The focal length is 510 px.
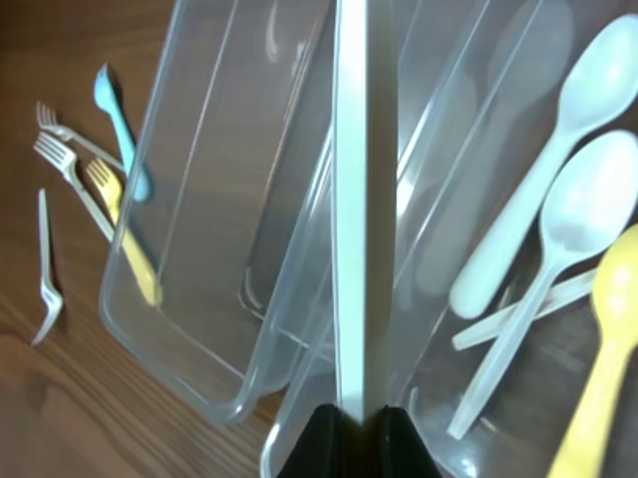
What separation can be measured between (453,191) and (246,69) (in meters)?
0.196

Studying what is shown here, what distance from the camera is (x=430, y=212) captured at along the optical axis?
287 mm

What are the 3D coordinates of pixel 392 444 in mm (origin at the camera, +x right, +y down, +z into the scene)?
(11, 30, 74)

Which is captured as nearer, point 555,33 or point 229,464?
point 555,33

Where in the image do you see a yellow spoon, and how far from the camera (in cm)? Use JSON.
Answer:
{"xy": [621, 339], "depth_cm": 21.1}

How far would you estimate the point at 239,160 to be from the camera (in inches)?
15.16

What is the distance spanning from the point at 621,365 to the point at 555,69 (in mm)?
147

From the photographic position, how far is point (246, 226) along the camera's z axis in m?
0.375

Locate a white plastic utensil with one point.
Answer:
(353, 198)

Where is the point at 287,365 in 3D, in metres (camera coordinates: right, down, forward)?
(-0.020, 0.086, 0.347)

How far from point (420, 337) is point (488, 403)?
5.0cm

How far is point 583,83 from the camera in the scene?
232mm

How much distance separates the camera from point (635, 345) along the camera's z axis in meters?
0.212

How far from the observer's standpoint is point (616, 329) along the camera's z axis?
21.1 cm

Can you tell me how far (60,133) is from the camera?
55.0cm

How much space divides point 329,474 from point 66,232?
53.1cm

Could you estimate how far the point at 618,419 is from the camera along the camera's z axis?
222 millimetres

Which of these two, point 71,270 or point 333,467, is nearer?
point 333,467

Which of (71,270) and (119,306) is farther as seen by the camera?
(71,270)
